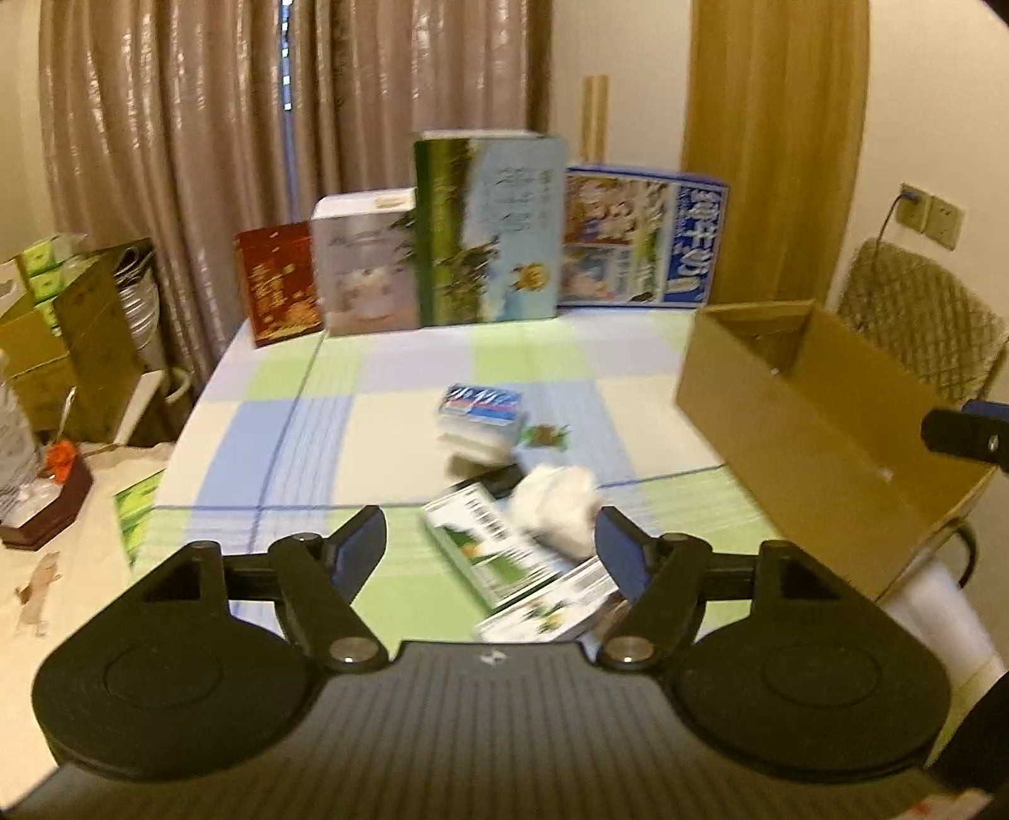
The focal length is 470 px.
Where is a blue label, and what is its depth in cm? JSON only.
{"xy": [492, 405], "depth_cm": 47.6}
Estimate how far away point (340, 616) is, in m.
0.07
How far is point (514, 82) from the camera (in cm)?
122.9
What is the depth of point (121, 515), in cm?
55.2
